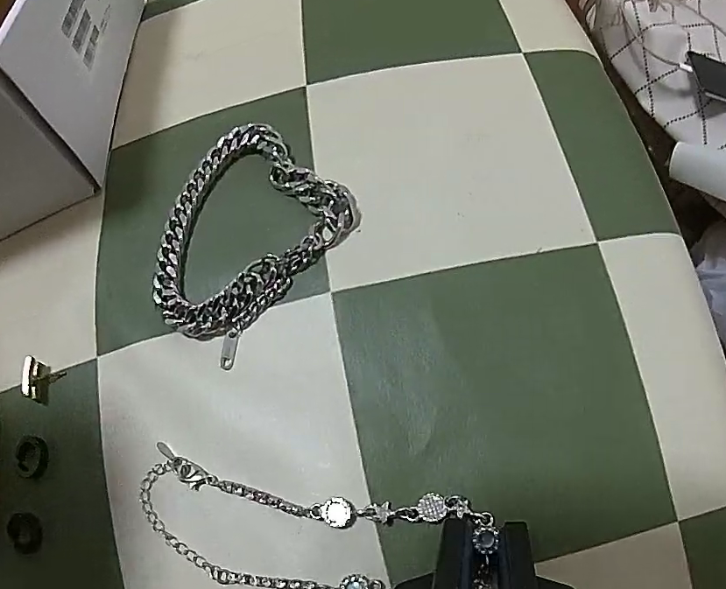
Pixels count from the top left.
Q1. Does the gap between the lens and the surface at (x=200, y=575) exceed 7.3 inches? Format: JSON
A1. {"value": false}

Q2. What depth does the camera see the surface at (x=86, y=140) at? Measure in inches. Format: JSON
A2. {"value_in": 6.5}

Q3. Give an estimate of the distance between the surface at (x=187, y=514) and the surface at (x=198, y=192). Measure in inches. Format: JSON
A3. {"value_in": 3.7}

